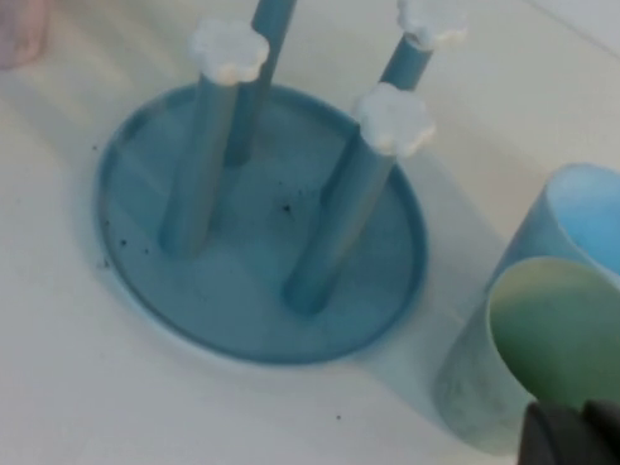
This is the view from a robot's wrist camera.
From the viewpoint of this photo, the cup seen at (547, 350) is 39.5 cm away.
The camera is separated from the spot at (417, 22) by 33.4 cm.
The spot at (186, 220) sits 37.1 cm from the camera.
